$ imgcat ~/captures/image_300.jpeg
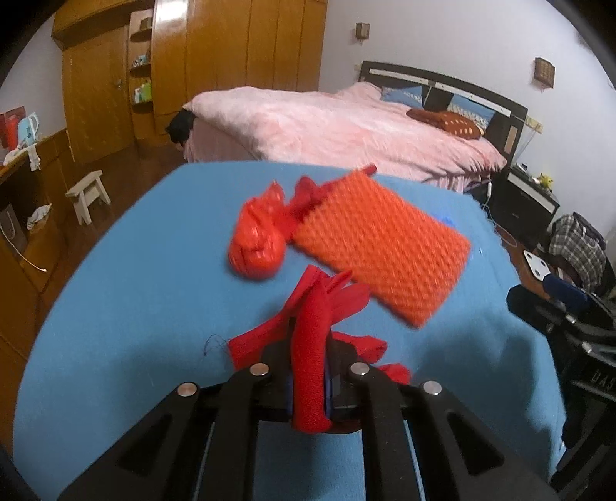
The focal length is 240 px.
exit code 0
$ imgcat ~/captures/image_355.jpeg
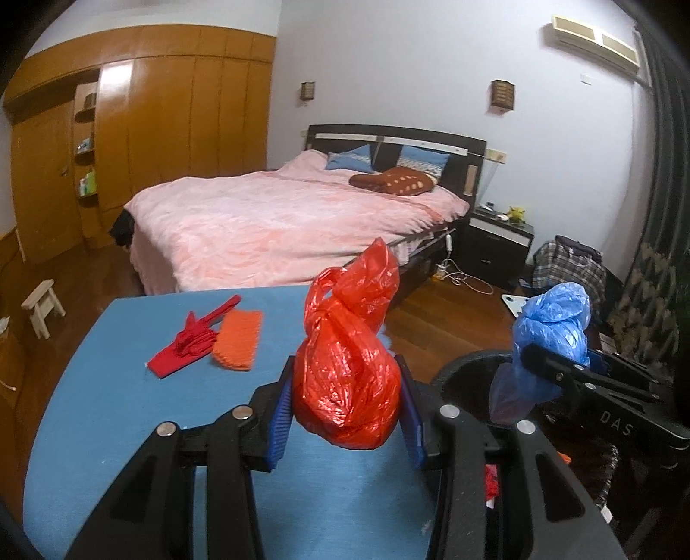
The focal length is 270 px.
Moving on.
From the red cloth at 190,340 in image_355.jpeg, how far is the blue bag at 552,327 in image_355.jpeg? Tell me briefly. Looks like 16.8 in.
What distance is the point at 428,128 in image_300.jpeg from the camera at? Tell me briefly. Approximately 39.7 in.
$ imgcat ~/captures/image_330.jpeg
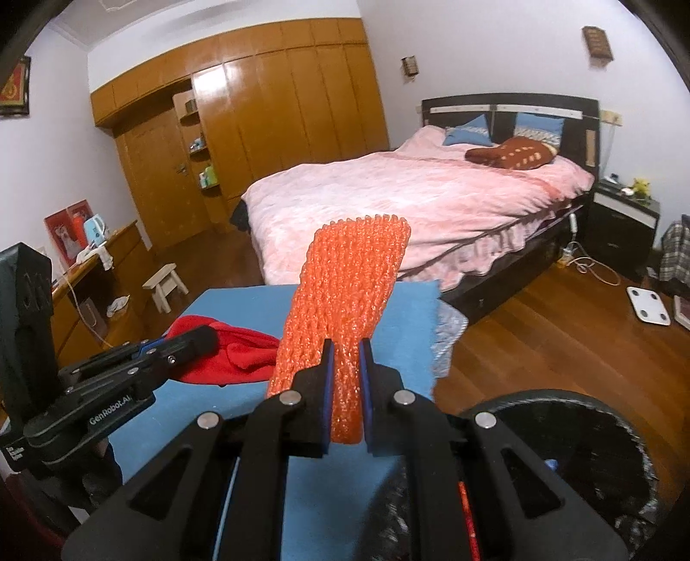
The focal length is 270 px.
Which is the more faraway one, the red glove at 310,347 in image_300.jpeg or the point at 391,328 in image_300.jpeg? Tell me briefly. The point at 391,328 in image_300.jpeg is farther.
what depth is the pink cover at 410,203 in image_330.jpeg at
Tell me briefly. The depth is 32.7 in.
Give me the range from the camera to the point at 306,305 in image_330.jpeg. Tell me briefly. The depth is 5.8 in.
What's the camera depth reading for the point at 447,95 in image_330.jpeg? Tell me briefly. 79.7 in from the camera.
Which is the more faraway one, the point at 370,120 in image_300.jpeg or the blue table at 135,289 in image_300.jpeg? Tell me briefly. The more distant is the point at 370,120 in image_300.jpeg.
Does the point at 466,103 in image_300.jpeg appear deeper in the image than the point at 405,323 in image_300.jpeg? Yep
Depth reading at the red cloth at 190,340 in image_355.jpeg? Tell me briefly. I'd say 13.5 in.
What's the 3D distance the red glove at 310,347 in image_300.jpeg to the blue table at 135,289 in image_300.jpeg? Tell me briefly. 7.3 in or so.
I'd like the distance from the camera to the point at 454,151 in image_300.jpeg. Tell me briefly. Maybe 31.8 in.
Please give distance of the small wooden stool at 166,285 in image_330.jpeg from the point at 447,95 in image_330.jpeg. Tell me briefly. Roughly 120.3 in.
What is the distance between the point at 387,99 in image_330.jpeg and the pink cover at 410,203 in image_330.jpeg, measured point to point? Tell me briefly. ~116.4 in
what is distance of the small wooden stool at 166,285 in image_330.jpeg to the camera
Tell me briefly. Depth: 65.7 in.
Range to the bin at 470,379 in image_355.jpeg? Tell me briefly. I'd estimate 14.2 in.
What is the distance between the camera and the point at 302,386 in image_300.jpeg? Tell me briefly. The depth is 2.9 in.
